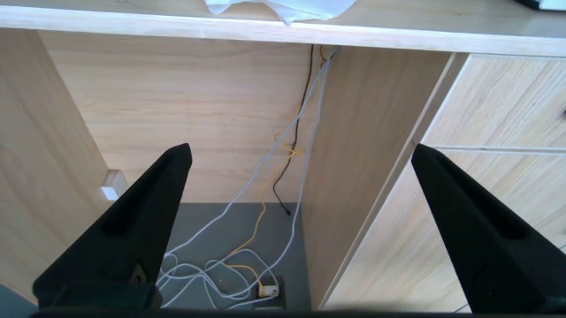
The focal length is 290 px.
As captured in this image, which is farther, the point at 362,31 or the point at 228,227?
the point at 228,227

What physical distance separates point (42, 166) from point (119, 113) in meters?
0.23

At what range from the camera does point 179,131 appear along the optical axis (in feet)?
2.91

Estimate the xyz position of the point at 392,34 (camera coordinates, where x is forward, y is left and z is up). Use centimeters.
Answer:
(26.8, -10.3, 12.1)

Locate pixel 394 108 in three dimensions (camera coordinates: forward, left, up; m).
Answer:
(0.407, -0.159, 0.080)

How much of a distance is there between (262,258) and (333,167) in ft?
1.63

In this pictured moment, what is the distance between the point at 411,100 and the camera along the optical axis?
36.8cm

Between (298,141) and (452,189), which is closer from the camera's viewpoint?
(452,189)

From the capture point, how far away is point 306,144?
934 millimetres

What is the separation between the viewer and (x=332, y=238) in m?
0.70

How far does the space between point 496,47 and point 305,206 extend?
79.5cm

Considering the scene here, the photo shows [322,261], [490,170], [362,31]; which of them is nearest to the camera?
[362,31]

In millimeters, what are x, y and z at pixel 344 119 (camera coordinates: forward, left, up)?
(615, -133, 96)

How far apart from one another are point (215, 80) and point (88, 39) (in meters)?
0.30

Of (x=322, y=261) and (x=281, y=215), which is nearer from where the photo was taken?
(x=322, y=261)

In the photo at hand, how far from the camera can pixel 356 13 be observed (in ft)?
0.90

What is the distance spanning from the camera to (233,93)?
2.615 ft

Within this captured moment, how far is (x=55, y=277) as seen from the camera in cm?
7.0

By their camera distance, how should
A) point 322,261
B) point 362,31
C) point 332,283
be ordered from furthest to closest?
point 322,261 > point 332,283 > point 362,31

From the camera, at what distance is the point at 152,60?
28.31 inches

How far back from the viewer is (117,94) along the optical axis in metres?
0.78

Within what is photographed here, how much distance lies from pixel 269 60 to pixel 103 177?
0.67 meters

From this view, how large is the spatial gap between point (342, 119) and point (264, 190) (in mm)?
555
